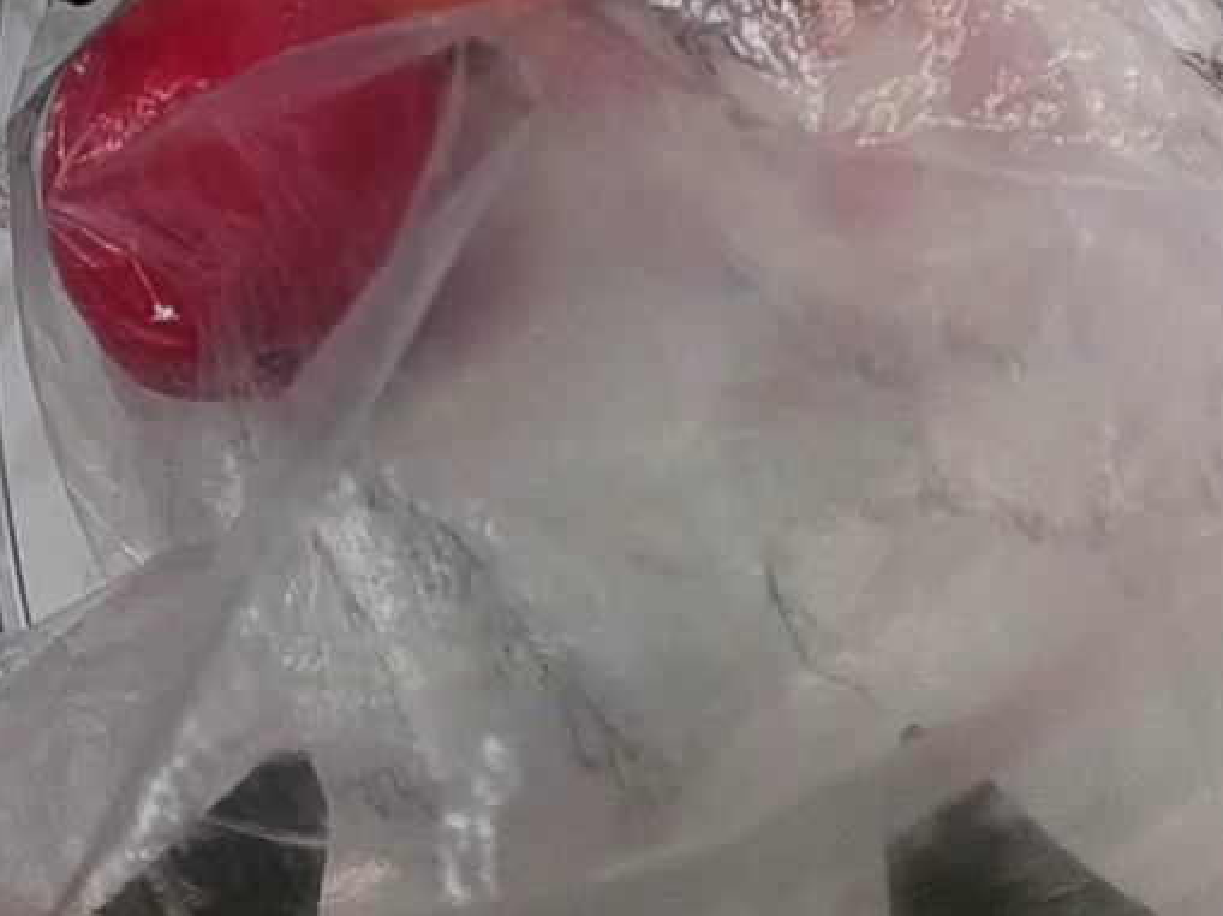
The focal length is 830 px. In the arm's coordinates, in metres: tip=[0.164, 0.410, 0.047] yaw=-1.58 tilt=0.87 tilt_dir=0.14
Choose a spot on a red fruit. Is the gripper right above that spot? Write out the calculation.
Red fruit: pixel (224, 219)
Going straight down, the gripper lands at: (640, 767)
Offset right in the image ≈ -0.053 m
Offset up in the image ≈ 0.076 m
Image right, in the arm's axes = (cos(yaw), sin(yaw)) = (cos(-1.58), sin(-1.58)) = (-0.009, -1.000)
Image up, in the arm's axes = (-sin(yaw), cos(yaw)) = (1.000, -0.009)
Move = offset right · image right + offset up · image up = -0.053 · (-0.009, -1.000) + 0.076 · (1.000, -0.009) = (0.076, 0.052) m
New position = tip + move = (0.164, 0.410) + (0.076, 0.052) = (0.240, 0.462) m
Distance to move = √(0.076² + 0.052²) = 0.092 m
Lined up (within 0.02 m)? 0.092 ≥ 0.02, so no
